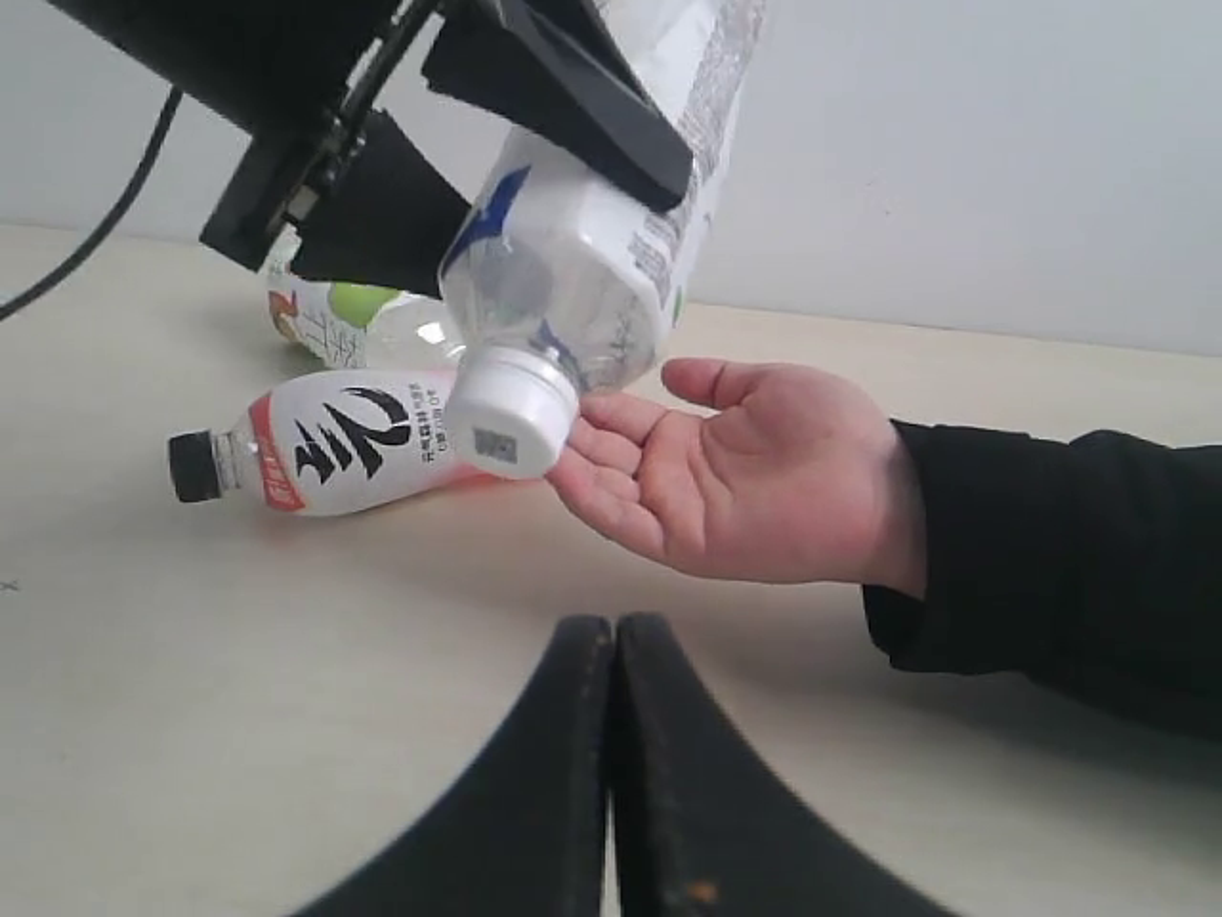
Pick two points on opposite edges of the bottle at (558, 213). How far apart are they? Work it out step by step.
Real size ≈ 5.7 cm
Edge pixels: (484, 188), (695, 259)
Apparent size = √((695 − 484)² + (259 − 188)²) = 223 px
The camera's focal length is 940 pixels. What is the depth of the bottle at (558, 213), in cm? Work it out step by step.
Depth = focal length × real size / apparent size = 940 × 5.7 / 223 = 24.0 cm
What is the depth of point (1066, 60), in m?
0.573
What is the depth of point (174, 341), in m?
0.604
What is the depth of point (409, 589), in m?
0.414
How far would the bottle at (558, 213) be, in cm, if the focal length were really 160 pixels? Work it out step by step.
Depth = focal length × real size / apparent size = 160 × 5.7 / 223 = 4.1 cm
